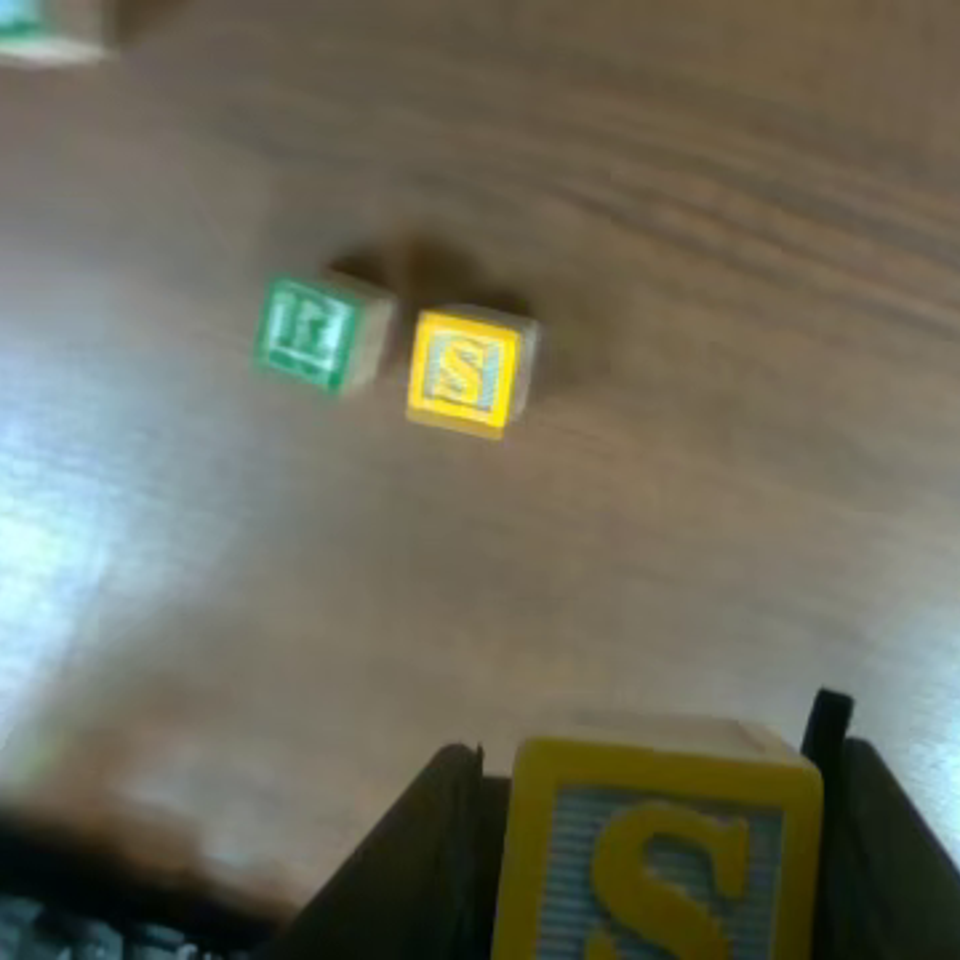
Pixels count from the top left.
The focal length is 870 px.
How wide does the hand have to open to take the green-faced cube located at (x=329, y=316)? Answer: ~3.8 centimeters.
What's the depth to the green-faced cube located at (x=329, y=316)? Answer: ~26.3 centimeters.
